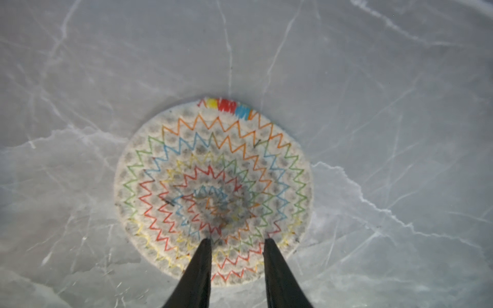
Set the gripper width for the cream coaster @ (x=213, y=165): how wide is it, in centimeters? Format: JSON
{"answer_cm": 10.9}
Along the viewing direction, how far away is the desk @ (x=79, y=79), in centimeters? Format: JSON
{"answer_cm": 8.2}
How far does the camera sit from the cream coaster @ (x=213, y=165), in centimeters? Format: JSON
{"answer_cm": 8.7}
